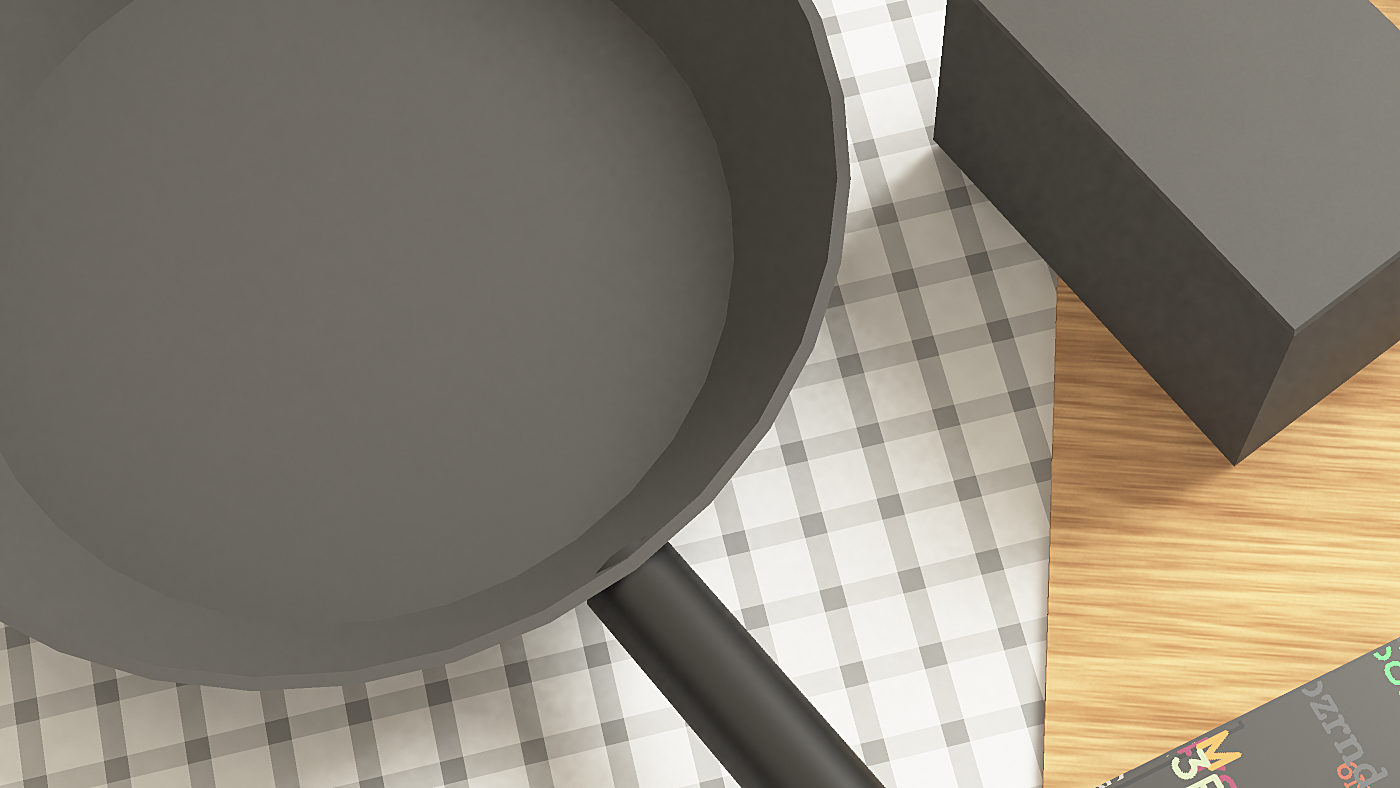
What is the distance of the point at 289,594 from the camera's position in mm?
529

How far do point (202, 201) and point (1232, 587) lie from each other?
26.0 centimetres

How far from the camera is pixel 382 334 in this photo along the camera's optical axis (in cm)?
55.4

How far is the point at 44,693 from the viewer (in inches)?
20.75

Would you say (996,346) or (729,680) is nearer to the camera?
(729,680)

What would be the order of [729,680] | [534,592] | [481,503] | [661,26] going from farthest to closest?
1. [661,26]
2. [481,503]
3. [534,592]
4. [729,680]

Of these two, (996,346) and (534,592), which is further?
(996,346)

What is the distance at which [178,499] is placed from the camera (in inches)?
21.25

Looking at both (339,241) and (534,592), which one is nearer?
(534,592)

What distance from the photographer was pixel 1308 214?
47.6 centimetres

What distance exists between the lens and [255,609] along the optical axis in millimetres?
528

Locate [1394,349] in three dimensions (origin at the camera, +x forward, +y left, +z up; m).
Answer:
(0.543, -0.160, 0.010)

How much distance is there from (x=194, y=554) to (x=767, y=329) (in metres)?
0.140

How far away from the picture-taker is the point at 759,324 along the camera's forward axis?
0.531m

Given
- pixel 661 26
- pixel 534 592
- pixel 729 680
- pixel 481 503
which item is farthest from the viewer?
pixel 661 26

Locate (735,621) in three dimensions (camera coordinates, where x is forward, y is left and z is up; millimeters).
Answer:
(481, -7, -47)

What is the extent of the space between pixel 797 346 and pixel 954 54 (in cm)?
7.8

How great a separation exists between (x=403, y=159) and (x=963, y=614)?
0.575ft

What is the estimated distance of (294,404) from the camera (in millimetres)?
548

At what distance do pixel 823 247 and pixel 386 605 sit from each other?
0.415 ft

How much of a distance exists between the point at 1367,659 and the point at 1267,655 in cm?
2.3

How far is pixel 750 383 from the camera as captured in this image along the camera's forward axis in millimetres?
516

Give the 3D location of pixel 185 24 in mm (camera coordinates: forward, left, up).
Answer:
(590, 129, 93)
